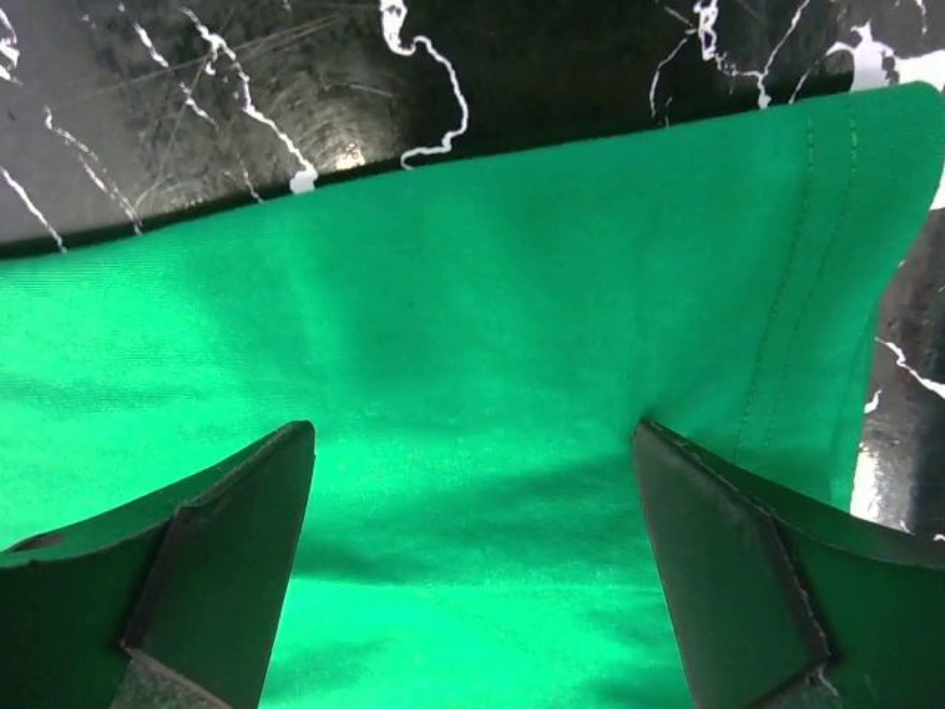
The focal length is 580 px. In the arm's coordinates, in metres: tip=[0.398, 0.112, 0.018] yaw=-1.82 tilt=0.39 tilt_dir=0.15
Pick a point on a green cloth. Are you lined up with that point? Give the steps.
Green cloth: at (474, 324)
Spot straight below the gripper: (475, 423)
Gap right in the picture ≈ 0.000 m
Gap up in the picture ≈ 0.030 m
Picture right, in the arm's axes = (cos(yaw), sin(yaw)) = (cos(-1.82), sin(-1.82)) = (-0.247, -0.969)
Picture up, in the arm's axes = (-sin(yaw), cos(yaw)) = (0.969, -0.247)
Move = gap right · picture right + gap up · picture up = 0.000 · (-0.247, -0.969) + 0.030 · (0.969, -0.247) = (0.029, -0.007) m
Target = tip + move = (0.398, 0.112) + (0.029, -0.007) = (0.427, 0.105) m
Distance to move = √(0.029² + (-0.007)²) = 0.030 m
Lined up (within 0.02 m)? 0.030 ≥ 0.02, so no
